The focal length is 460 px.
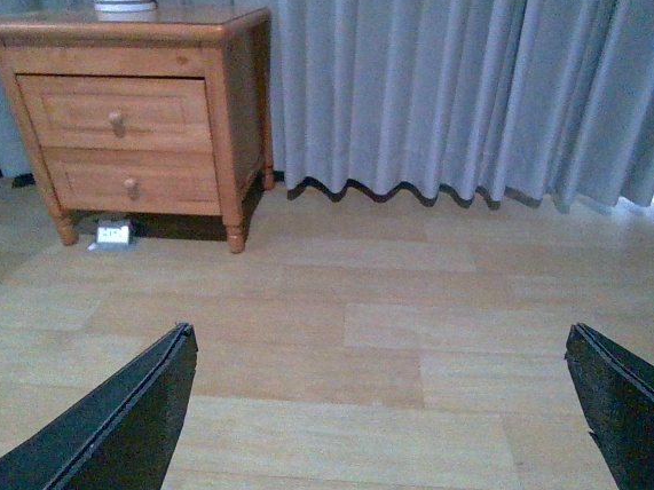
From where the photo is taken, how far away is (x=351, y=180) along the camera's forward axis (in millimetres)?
1418

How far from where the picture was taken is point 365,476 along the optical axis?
631 mm

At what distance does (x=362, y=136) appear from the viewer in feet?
4.134

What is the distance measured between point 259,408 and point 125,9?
2.757 feet

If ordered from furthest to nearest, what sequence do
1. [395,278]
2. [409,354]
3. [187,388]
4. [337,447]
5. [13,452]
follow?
[395,278], [409,354], [337,447], [187,388], [13,452]

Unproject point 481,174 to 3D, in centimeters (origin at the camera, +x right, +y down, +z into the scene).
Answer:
(43.9, -20.0, 127.8)

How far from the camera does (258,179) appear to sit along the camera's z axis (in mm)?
1411

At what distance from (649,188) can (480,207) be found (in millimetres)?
443

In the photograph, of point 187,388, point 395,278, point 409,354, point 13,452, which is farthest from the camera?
point 395,278

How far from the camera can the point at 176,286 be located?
99.3 cm

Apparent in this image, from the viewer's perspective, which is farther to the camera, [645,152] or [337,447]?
[645,152]

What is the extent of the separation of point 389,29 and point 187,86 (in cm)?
50.9

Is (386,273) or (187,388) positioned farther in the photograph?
(386,273)

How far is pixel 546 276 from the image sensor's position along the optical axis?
3.335 feet

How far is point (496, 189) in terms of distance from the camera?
125.6 cm

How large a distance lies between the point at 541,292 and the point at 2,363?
1.046 meters

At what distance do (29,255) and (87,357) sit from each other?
43.5 centimetres

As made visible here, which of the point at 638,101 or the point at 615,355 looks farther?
the point at 638,101

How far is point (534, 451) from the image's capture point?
66.1 cm

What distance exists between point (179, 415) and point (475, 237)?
1148 millimetres

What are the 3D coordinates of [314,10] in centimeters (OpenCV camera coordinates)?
(-3.0, -56.6, 109.0)

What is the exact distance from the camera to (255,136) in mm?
1158

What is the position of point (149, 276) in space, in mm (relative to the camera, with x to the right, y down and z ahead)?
(-394, 70, 1026)
